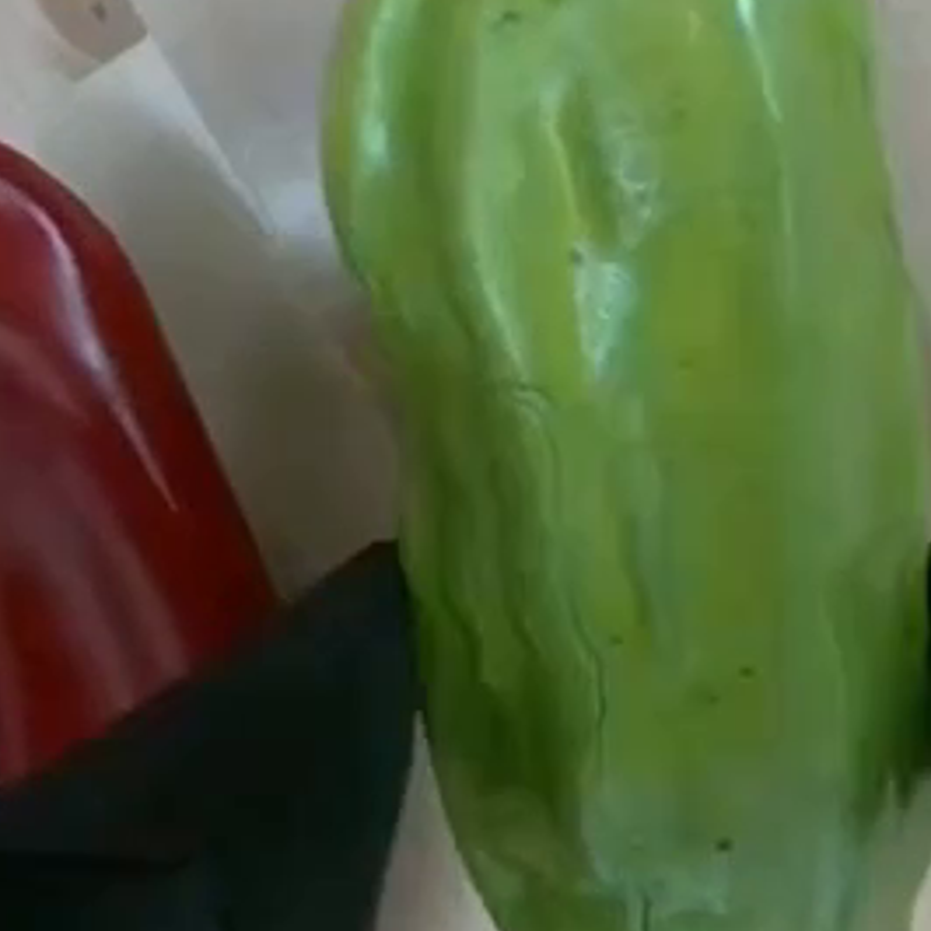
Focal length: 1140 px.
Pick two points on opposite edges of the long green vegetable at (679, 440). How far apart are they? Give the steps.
Physical size: about 4.5 cm
Edge pixels: (400, 493), (926, 395)
Size in the image = sqrt((926 - 400)^2 + (493 - 395)^2) = 535 px
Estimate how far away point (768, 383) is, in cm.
8.5
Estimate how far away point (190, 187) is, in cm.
12.5
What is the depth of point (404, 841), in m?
0.14
